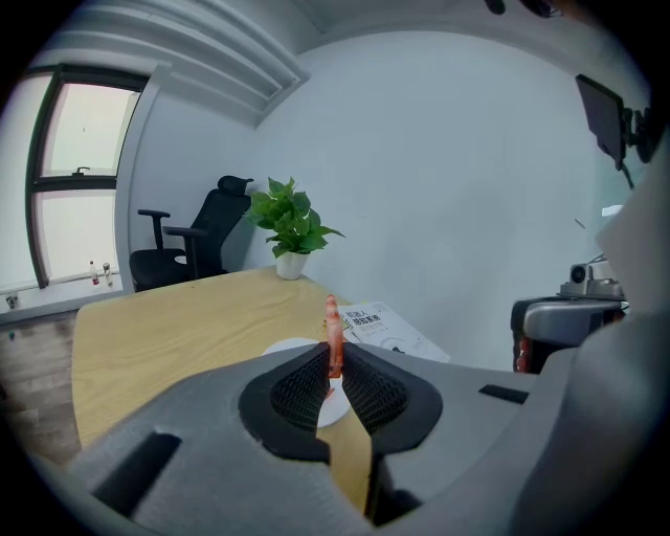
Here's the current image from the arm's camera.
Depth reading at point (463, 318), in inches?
The depth is 22.4 inches.
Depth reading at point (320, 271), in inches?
The depth is 36.2 inches.
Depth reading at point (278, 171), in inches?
The depth is 40.4 inches.
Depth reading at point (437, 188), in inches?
The depth is 22.7 inches.
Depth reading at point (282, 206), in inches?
The depth is 13.8 inches.
